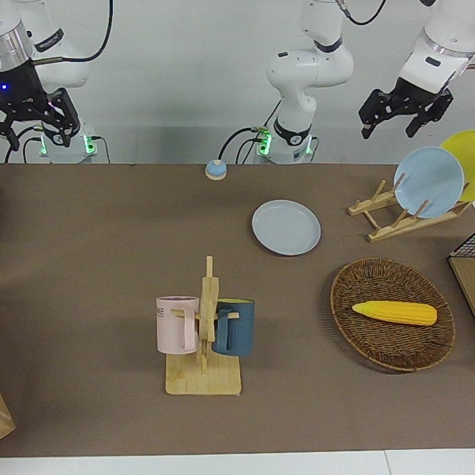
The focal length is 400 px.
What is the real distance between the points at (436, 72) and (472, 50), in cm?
5.9
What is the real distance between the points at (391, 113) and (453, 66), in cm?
13.5
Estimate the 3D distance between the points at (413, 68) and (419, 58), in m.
0.02
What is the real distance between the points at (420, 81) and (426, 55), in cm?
4.0
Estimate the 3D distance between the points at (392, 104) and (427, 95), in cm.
5.8
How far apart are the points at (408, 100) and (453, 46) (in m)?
0.12
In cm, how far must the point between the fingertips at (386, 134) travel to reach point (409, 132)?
4.5
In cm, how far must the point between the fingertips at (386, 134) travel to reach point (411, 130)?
4.6
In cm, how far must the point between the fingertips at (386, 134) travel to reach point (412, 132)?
4.7
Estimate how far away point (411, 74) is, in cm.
60.8
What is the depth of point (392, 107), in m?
0.72
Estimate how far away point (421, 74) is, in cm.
60.2
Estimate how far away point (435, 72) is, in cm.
59.7
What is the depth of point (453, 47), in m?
0.59
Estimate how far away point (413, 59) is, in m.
0.61
